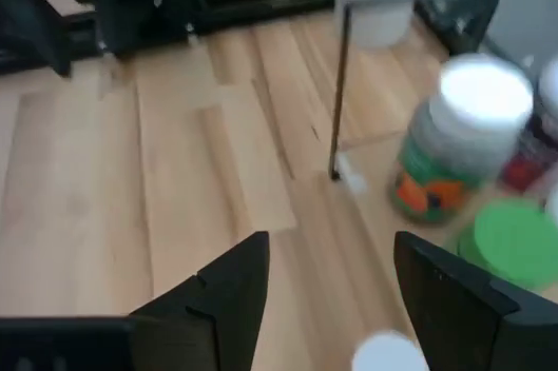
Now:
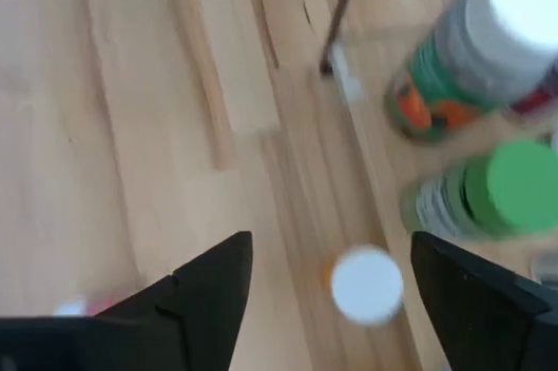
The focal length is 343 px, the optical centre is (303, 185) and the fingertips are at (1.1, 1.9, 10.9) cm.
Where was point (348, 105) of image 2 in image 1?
[356, 201]
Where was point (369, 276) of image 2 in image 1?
[390, 357]
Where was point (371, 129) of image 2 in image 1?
[378, 218]
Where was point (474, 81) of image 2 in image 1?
[453, 161]
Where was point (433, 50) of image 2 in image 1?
[412, 141]
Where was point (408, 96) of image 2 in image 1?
[404, 183]
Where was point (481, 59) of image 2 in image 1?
[453, 142]
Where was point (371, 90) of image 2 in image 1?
[375, 185]
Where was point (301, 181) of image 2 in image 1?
[318, 275]
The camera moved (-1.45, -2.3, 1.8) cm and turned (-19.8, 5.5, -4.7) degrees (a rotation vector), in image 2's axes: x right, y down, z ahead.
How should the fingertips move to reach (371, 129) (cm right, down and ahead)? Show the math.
Same point in image 1: (378, 218)
Lens distortion: small
With the camera's turn undone = (378, 218) rotated by (19.8, -5.5, 4.7) degrees = (347, 103)
Parallax in y = 103 - 129 = -26 px
Pixels from centre = 103 - 185 = -82 px
Depth = (focal length * move down - pixels from centre * move ahead) / parallax = (343 * (-2.3) - (-82) * 1.8) / (-26) = (-788.9 - (-147.6)) / (-26) = -641.3 / (-26) = 24.7 cm
Right of the camera = (x - centre x) * depth / focal length = (371 - 303) * 24.7 / 343 = 4.9 cm
Down from the camera = (y - centre y) * depth / focal length = (129 - 185) * 24.7 / 343 = -4.0 cm
From the fingertips = (right, down, depth) - fingertips = (4.9, -4.0, 24.7) - (1.1, 1.9, 10.9) = (3.8, -5.9, 13.8) cm
Between the fingers? no
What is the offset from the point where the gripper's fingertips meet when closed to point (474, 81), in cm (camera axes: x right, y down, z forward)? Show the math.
Same point in image 1: (453, 161)
Lens distortion: small
With the camera's turn undone = (453, 161) rotated by (19.8, -5.5, 4.7) degrees = (432, 49)
Parallax in x = 432 - 474 = -42 px
Pixels from centre = 432 - 303 = 129 px
Depth = (focal length * move right - pixels from centre * move ahead) / parallax = (343 * (-1.45) - 129 * 1.8) / (-42) = (-497.35 - 232.2) / (-42) = -729.55 / (-42) = 17.4 cm
Right of the camera = (x - centre x) * depth / focal length = (474 - 303) * 17.4 / 343 = 8.7 cm
Down from the camera = (y - centre y) * depth / focal length = (81 - 185) * 17.4 / 343 = -5.3 cm
From the fingertips = (right, down, depth) - fingertips = (8.7, -5.3, 17.4) - (1.1, 1.9, 10.9) = (7.6, -7.2, 6.5) cm
Between the fingers? no
